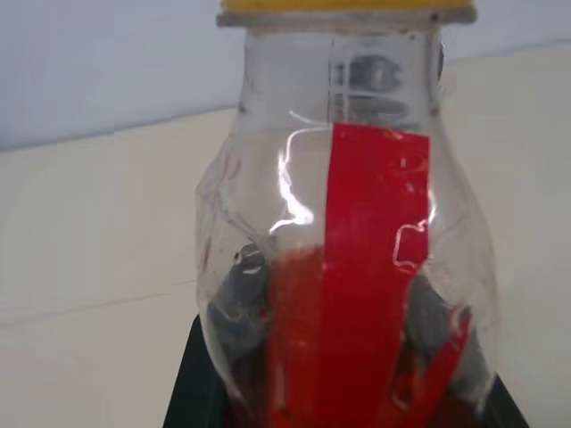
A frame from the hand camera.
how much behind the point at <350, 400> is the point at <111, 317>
14.4 centimetres

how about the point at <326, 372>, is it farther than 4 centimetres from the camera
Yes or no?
yes

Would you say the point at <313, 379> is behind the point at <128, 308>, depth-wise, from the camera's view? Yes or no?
no

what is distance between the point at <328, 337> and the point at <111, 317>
18.0 centimetres

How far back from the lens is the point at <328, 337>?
6.7 centimetres

